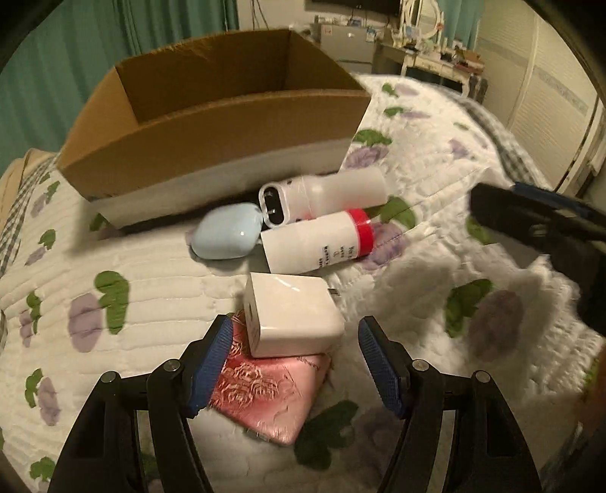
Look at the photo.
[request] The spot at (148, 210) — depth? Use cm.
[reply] about 14.6 cm
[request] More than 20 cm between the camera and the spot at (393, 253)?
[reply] no
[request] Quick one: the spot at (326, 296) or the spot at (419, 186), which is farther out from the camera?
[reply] the spot at (419, 186)
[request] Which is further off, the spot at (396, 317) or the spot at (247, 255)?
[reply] the spot at (247, 255)
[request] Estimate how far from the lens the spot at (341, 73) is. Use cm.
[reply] about 14.5 cm
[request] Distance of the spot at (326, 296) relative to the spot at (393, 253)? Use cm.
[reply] about 6.6 cm
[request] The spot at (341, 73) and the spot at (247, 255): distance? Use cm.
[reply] about 16.9 cm
